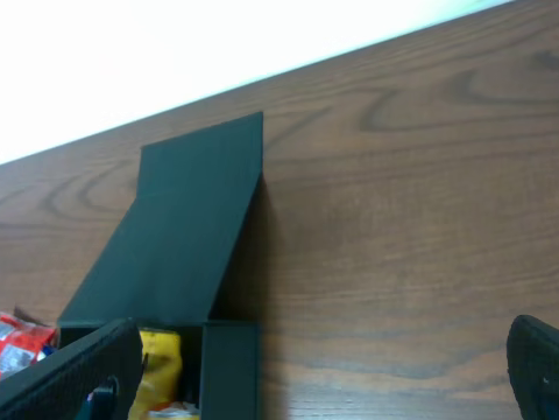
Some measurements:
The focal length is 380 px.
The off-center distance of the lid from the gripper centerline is 17 centimeters to the left.
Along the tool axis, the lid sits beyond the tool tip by 24 centimeters.
